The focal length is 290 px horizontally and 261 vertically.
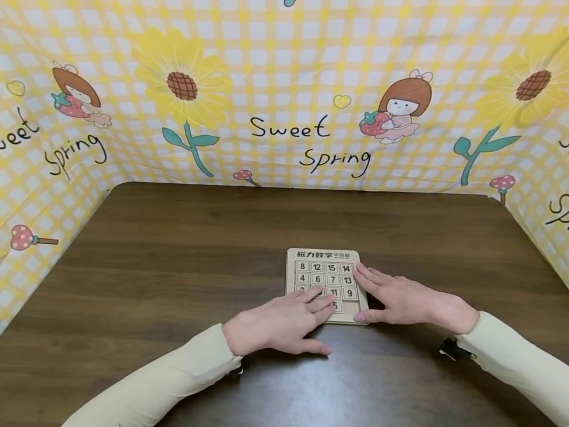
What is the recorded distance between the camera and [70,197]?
0.622 metres

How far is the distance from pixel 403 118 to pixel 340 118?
126mm

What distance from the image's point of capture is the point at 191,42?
44.9 cm

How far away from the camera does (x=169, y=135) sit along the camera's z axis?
631 mm

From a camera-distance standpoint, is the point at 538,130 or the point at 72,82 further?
the point at 538,130

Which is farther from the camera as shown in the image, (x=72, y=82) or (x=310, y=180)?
(x=310, y=180)

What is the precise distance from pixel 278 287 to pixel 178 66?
47.1cm

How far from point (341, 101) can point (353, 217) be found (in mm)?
293

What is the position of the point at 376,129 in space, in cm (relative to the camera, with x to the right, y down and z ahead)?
(18.8, -18.9, 59.7)

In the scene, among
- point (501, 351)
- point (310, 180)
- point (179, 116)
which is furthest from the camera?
point (310, 180)

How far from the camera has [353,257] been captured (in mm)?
592

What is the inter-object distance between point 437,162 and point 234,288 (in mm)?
540

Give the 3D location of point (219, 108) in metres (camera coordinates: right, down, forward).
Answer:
(-0.124, -0.222, 0.547)

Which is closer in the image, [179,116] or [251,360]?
[251,360]

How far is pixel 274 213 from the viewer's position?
2.261 ft

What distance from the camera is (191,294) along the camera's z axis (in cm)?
52.8

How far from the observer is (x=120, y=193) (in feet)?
2.379

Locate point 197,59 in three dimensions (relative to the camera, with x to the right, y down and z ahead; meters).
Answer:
(-0.144, -0.282, 0.471)

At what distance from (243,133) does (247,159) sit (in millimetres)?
82

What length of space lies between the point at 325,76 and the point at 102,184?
24.22 inches

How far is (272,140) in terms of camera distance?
608 mm

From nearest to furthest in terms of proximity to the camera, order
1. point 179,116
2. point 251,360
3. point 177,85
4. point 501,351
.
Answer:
point 501,351, point 251,360, point 177,85, point 179,116

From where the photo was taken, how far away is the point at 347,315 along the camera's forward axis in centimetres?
50.0
